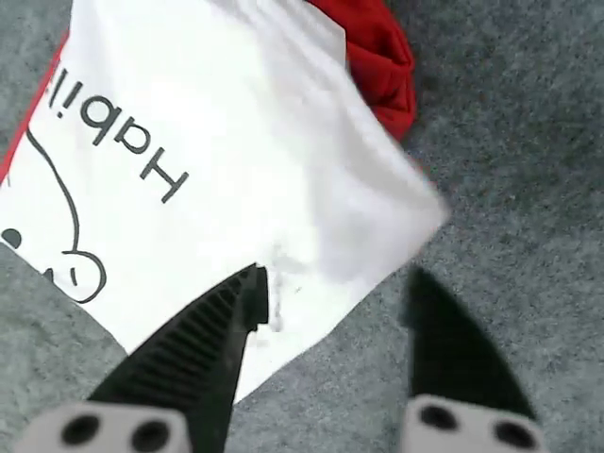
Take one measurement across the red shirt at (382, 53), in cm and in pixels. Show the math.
Actual span ≈ 2.3 cm
Opposite edges: (351, 72), (406, 40)
Apparent span = sqrt((406 - 351)^2 + (72 - 40)^2) = 64 px
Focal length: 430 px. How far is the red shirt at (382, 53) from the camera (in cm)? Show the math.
Depth = focal length * actual span / apparent span = 430 * 2.3 / 64 = 15.5 cm
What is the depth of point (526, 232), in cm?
21.0
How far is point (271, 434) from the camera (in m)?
0.28
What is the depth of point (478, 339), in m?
0.10
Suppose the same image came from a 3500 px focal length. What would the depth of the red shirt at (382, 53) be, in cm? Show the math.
Depth = focal length * actual span / apparent span = 3500 * 2.3 / 64 = 125.8 cm
